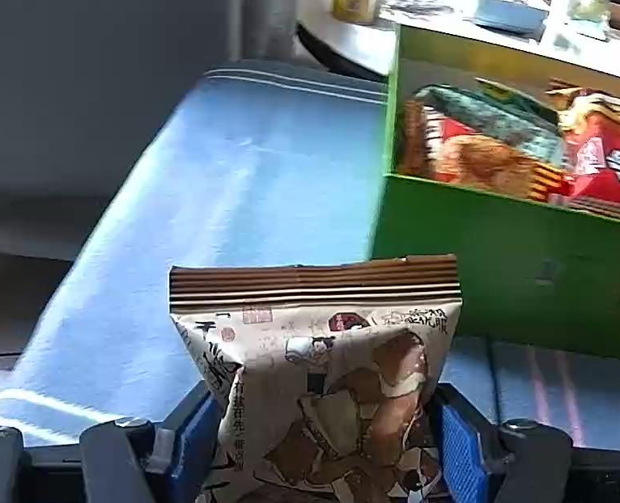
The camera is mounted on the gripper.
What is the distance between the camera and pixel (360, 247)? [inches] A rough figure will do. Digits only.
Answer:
11
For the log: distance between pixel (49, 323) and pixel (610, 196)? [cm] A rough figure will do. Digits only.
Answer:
23
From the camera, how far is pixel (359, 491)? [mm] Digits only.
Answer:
125
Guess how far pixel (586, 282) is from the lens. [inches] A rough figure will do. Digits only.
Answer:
9
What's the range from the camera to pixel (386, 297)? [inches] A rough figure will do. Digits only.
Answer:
5
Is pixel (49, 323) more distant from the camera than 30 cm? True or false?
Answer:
False.
